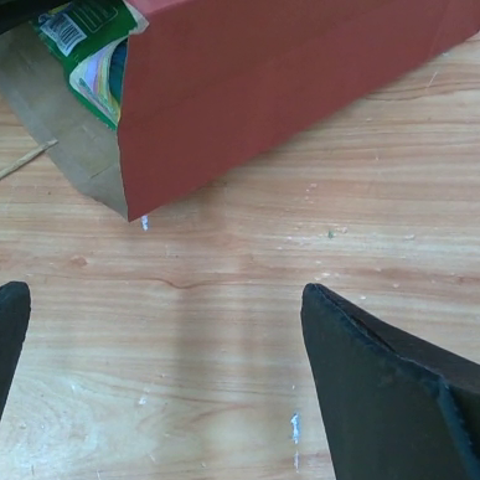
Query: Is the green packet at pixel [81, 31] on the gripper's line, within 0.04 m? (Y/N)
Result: N
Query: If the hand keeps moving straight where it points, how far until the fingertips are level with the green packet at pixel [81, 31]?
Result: Looks like 20.5 cm.
